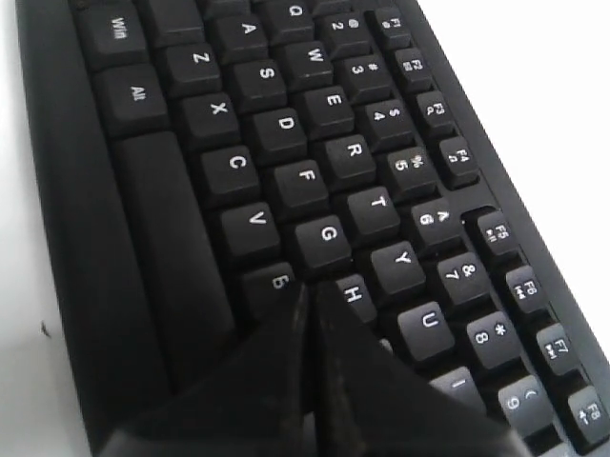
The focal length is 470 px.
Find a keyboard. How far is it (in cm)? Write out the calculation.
Pixel: (235, 149)
Endpoints: (46, 228), (535, 228)
Apparent size = 535 - 46 = 489 px
Physical size ≈ 15.2 cm
Distance from the camera = focal length × physical size / apparent size = 470 × 15.2 / 489 = 14.6 cm
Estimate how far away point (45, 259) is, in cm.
13.4
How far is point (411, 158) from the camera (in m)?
0.157
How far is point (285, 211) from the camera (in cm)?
13.8
